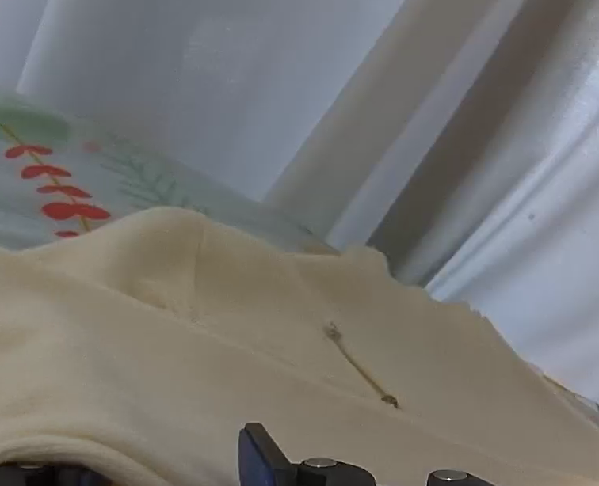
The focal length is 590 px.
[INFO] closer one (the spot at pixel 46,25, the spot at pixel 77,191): the spot at pixel 77,191
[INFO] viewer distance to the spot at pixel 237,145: 382 mm
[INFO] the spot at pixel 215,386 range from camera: 173 mm
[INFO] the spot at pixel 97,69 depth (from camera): 348 mm
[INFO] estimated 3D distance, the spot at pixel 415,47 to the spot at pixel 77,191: 218 mm
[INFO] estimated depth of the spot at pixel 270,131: 378 mm
